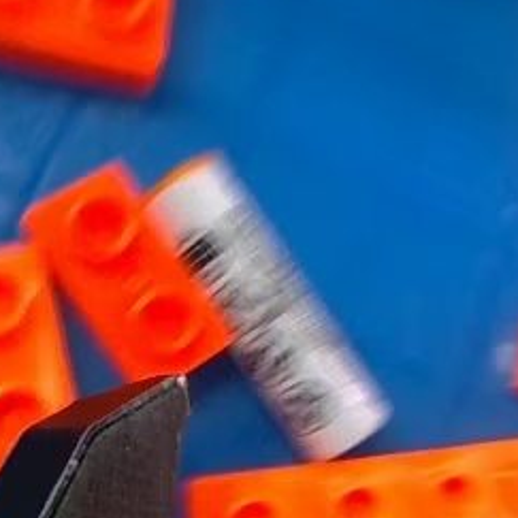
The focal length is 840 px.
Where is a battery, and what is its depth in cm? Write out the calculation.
Pixel: (269, 308)
Edges: (179, 178), (355, 446)
Size in pixels = √((355 - 179)² + (446 - 178)²) = 321 px
True size ≈ 5.1 cm
Depth = focal length × true size / size in pixels = 840 × 5.1 / 321 = 13.3 cm
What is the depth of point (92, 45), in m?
0.130
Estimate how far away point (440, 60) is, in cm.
16.8
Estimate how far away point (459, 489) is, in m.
0.145
